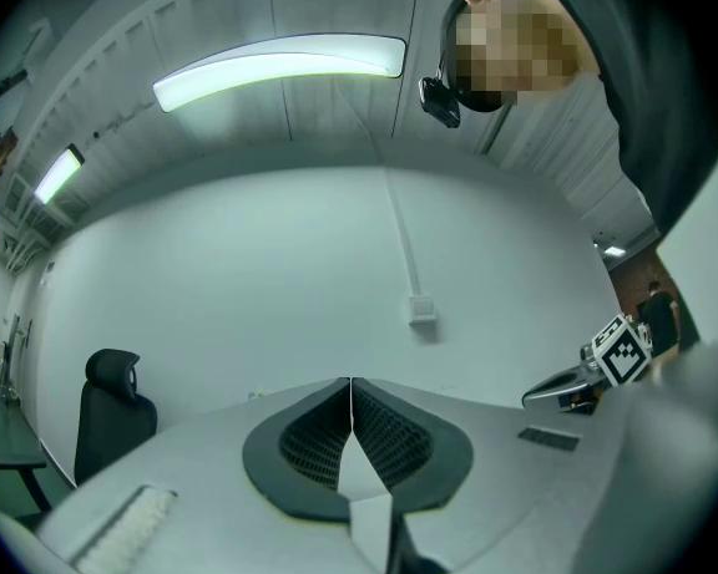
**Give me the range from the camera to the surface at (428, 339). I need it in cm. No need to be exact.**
61 centimetres

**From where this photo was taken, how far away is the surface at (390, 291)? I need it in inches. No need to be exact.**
26 inches

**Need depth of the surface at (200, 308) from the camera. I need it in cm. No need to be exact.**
58 centimetres

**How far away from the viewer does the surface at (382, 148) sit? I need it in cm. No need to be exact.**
105 centimetres

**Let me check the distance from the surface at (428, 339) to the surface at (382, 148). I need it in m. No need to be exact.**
1.15 metres

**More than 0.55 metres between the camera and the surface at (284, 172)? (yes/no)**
yes

